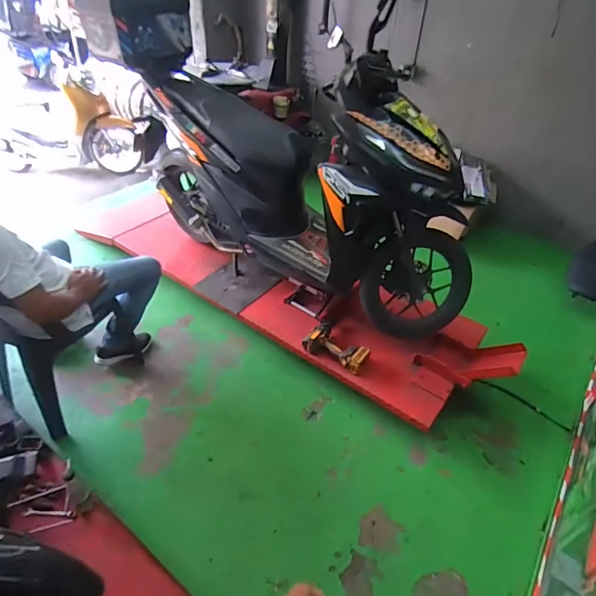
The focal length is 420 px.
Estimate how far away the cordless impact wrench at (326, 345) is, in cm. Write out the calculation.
Edge pixels: (309, 331), (361, 365)
Physical size across the line of sight ≈ 26.6 cm
Apparent size = sqrt((361 - 309)^2 + (365 - 331)^2) = 62 px
Distance from the camera = focal length * physical size / apparent size = 420 * 26.6 / 62 = 180.2 cm
